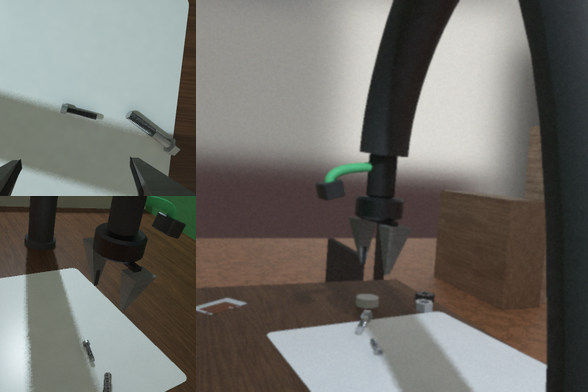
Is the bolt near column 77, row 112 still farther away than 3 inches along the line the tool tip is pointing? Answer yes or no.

Yes

